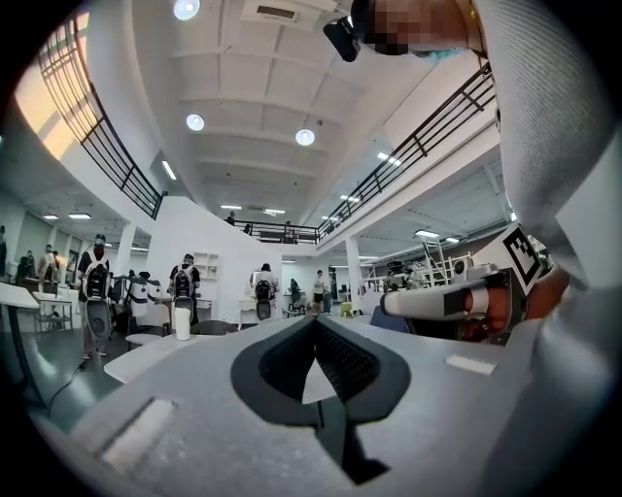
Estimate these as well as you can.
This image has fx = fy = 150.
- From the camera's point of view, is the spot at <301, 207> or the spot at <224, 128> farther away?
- the spot at <301, 207>
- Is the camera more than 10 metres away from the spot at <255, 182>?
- no
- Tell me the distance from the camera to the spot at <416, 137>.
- approximately 2.06 metres
